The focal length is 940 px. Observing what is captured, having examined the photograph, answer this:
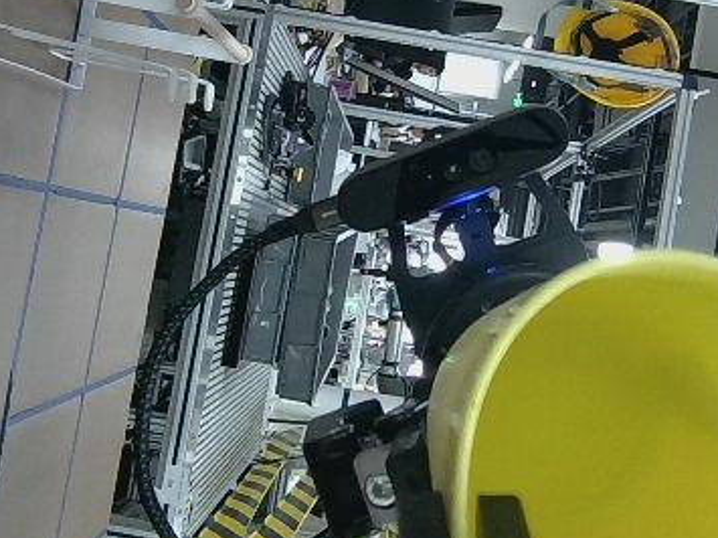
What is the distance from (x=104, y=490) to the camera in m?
1.380

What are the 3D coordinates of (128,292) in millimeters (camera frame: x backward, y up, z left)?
(-1309, -31, 318)

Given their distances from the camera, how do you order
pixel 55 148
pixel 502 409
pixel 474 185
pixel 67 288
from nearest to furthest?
pixel 502 409, pixel 474 185, pixel 55 148, pixel 67 288

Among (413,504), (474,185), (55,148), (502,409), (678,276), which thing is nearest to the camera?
(413,504)

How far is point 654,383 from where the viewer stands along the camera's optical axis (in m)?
0.210

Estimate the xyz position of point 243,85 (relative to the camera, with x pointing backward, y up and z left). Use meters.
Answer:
(-1.931, 0.379, 0.238)

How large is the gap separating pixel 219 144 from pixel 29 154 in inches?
40.87

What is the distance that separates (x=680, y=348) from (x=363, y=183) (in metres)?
0.171

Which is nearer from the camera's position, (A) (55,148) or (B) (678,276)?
(B) (678,276)

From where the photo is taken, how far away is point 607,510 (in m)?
0.214

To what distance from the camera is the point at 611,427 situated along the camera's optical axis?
0.215m

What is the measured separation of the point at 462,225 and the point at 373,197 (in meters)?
0.036

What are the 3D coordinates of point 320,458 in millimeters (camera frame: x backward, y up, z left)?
(-280, -55, 11)

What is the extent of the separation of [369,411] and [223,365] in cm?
188.7

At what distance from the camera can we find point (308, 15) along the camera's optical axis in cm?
203.3

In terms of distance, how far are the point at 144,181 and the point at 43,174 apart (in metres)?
0.345

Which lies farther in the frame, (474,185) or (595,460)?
(474,185)

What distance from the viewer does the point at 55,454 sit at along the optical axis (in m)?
1.136

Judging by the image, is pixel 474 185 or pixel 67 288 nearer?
pixel 474 185

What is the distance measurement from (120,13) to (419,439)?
911mm

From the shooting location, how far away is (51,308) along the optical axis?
1.030m

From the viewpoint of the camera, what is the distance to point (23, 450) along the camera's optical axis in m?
1.029

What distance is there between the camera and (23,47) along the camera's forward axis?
0.834 metres
